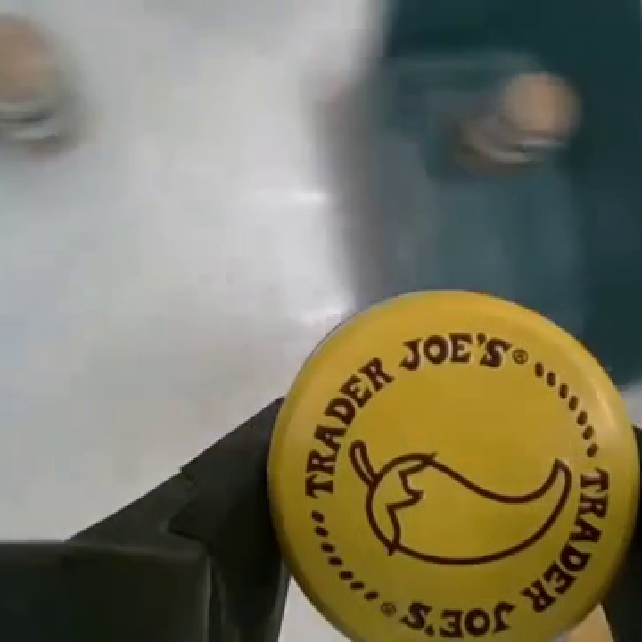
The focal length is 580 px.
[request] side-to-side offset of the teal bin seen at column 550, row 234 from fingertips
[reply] Right 3.7 inches.
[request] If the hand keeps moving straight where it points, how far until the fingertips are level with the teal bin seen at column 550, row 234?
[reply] 9.6 inches.
